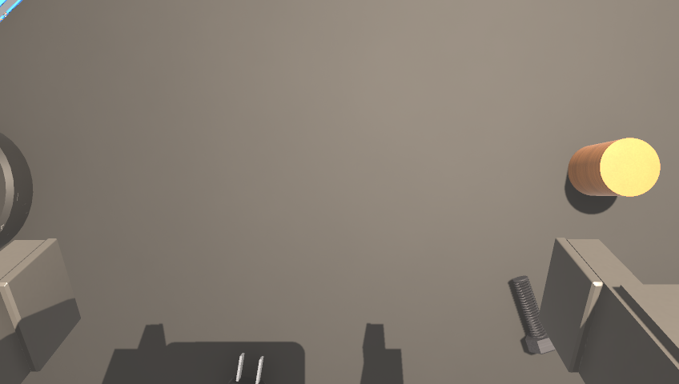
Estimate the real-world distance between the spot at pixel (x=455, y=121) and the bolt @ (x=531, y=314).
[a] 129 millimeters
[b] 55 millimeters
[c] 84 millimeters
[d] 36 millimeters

[a] 129 millimeters

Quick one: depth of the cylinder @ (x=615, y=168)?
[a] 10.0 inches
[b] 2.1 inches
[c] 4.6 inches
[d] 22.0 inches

[a] 10.0 inches

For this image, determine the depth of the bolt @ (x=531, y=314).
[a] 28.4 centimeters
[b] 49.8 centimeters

[a] 28.4 centimeters

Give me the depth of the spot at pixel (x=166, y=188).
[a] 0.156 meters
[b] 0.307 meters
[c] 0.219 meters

[b] 0.307 meters

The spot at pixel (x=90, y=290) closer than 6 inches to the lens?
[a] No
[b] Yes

[a] No

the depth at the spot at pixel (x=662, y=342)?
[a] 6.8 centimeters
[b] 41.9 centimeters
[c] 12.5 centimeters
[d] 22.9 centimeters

[a] 6.8 centimeters

